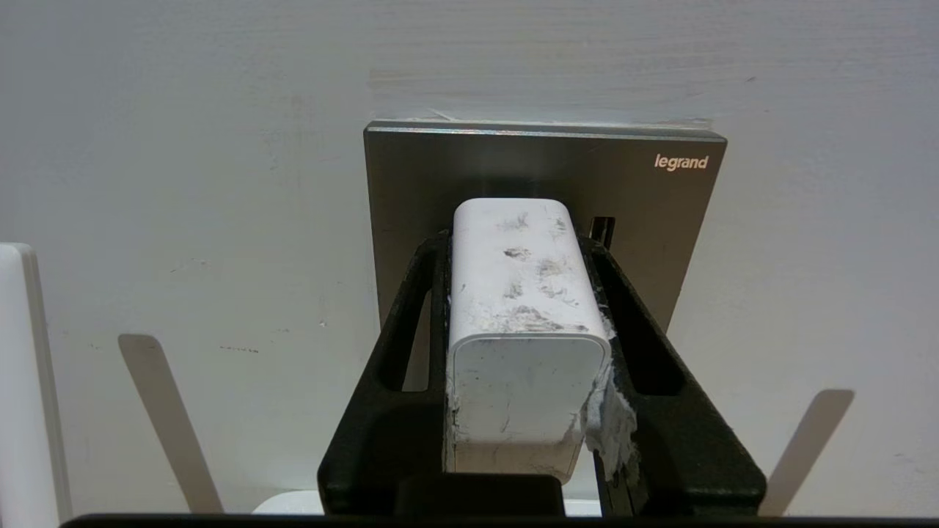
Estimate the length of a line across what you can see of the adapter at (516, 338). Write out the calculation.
Physical size: about 2.8 cm
Edge pixels: (450, 335), (609, 343)
Size in pixels = sqrt((609 - 450)^2 + (343 - 335)^2) = 159 px
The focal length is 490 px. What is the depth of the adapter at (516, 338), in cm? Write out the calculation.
Depth = focal length * physical size / size in pixels = 490 * 2.8 / 159 = 8.6 cm
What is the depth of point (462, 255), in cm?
10.1
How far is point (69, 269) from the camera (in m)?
0.146
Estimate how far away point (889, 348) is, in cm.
15.4
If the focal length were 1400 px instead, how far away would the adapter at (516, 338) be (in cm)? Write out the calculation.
Depth = focal length * physical size / size in pixels = 1400 * 2.8 / 159 = 24.7 cm
